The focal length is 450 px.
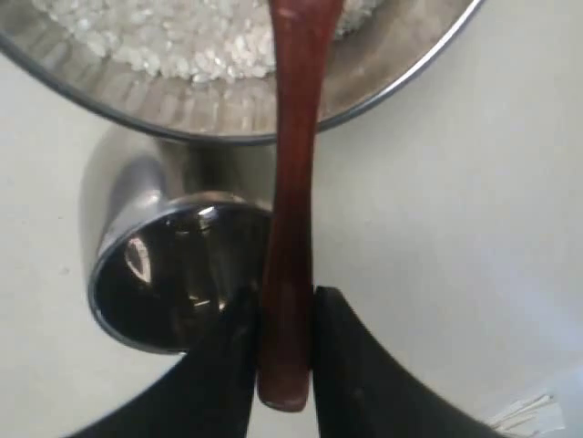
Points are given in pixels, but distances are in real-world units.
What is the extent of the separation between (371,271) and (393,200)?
2.21 inches

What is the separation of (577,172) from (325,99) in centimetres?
23.2

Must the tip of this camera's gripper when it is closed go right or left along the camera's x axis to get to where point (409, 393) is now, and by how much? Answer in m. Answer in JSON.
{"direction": "right", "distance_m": 0.019}

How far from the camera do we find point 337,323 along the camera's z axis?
0.312ft

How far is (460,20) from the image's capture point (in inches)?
4.72

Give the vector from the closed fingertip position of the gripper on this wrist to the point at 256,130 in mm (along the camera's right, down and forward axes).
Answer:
(-9, -51, 5)

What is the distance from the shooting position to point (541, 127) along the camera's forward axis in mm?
252

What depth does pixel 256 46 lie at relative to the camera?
132mm

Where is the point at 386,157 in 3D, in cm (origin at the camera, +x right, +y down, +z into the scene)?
(5.0, -2.2, 23.1)

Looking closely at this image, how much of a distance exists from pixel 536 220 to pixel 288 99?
27.1 centimetres

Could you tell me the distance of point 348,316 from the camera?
0.325ft

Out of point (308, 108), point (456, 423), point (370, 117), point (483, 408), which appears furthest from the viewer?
point (483, 408)

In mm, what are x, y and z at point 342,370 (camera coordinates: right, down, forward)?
(9, 29, 78)

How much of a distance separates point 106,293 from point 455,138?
0.18m

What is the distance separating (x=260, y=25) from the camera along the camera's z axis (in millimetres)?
128

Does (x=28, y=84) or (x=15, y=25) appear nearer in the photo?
(x=15, y=25)

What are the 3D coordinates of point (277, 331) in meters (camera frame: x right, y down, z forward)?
(-0.003, 0.031, 0.106)

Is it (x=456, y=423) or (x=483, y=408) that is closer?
(x=456, y=423)

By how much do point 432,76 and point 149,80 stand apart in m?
0.14

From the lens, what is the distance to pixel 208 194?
126mm

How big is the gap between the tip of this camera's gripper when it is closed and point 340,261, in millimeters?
153

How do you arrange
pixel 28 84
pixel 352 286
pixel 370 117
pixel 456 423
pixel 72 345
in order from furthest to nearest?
pixel 352 286
pixel 72 345
pixel 370 117
pixel 28 84
pixel 456 423

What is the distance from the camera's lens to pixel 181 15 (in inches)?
4.66

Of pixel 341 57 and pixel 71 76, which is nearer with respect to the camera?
pixel 71 76

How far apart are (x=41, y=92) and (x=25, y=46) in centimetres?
7.1

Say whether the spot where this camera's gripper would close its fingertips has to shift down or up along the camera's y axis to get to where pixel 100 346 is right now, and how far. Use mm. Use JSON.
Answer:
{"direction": "down", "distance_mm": 49}

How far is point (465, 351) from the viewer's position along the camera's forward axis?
15.35 inches
